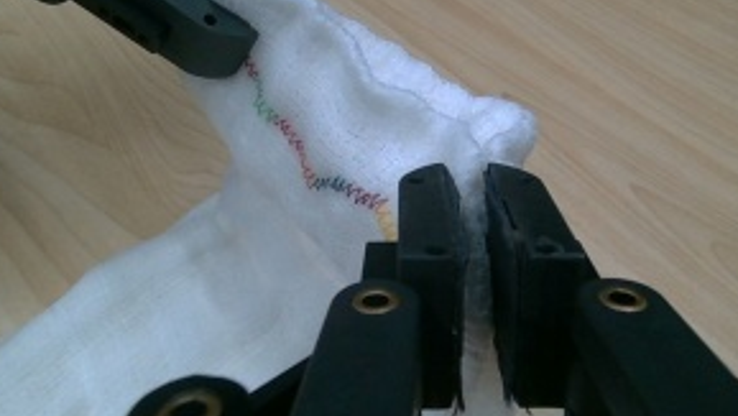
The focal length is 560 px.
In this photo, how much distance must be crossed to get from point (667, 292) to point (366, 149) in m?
0.154

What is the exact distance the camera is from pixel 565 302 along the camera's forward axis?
0.238 ft

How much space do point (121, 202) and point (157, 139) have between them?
0.036 meters

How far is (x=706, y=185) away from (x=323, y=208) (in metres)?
0.192

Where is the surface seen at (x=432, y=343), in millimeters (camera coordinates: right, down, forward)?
(9, 18, 74)

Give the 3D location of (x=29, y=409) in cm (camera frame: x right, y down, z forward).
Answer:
(-10.5, 6.2, 18.7)

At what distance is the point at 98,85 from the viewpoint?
0.917ft

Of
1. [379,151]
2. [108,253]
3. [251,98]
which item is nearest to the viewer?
[379,151]

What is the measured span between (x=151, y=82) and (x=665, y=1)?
11.51 inches

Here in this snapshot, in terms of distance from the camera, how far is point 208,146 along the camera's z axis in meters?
0.254

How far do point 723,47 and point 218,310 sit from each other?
0.951 feet

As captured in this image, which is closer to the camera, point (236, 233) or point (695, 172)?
point (236, 233)

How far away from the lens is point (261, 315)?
0.629ft

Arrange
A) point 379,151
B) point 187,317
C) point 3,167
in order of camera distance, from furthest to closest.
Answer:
point 3,167, point 187,317, point 379,151

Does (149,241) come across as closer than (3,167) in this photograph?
Yes

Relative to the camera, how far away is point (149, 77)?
0.281m

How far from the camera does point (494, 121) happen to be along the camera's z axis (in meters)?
0.101

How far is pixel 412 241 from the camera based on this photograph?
76 mm

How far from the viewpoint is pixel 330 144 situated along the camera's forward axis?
0.117 m

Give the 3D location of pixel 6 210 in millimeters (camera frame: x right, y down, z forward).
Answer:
(-145, 0, 237)

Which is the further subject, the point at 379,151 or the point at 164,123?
the point at 164,123

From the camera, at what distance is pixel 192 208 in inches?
9.20

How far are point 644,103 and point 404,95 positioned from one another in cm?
20.7
